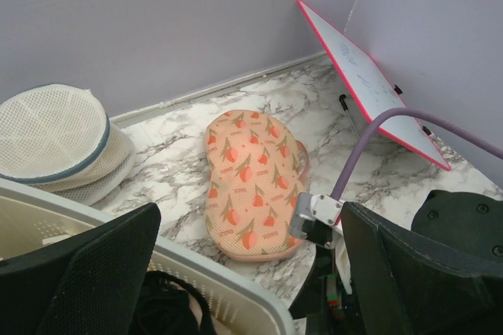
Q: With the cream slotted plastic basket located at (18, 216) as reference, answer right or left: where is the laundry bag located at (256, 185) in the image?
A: Right
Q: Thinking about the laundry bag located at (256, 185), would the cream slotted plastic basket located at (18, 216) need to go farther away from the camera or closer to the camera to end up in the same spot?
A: Farther
